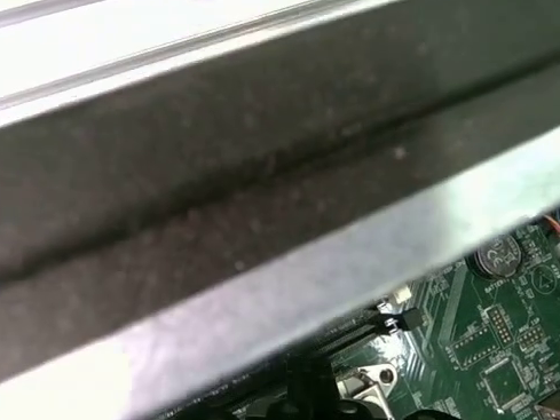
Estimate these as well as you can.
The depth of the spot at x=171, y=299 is 2.7 centimetres.
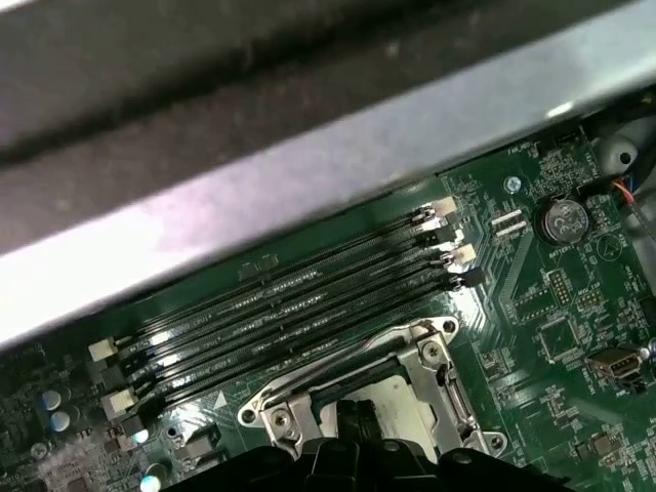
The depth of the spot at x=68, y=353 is 16.6 centimetres.
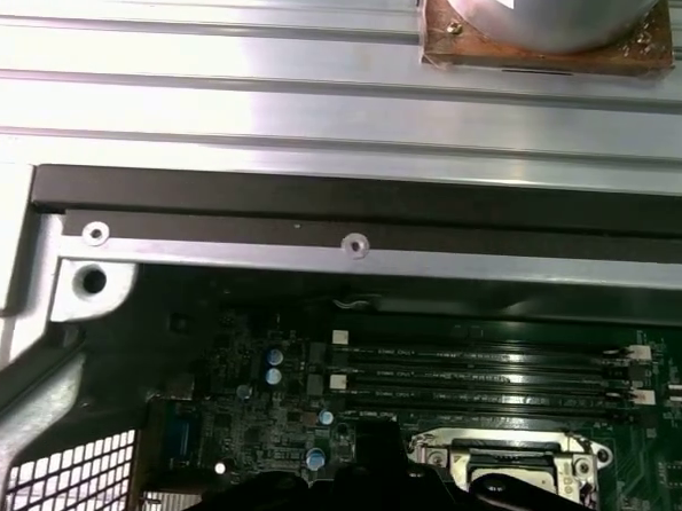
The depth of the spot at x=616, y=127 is 27.9 centimetres.
